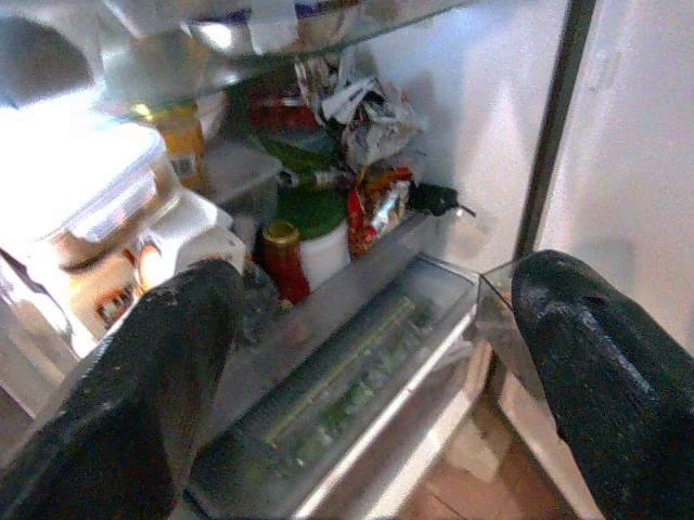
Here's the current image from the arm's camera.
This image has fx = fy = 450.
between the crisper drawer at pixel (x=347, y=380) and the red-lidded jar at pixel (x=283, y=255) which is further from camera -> crisper drawer
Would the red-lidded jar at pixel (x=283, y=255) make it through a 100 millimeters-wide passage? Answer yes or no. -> yes
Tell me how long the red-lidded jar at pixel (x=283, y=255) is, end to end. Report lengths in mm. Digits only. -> 91
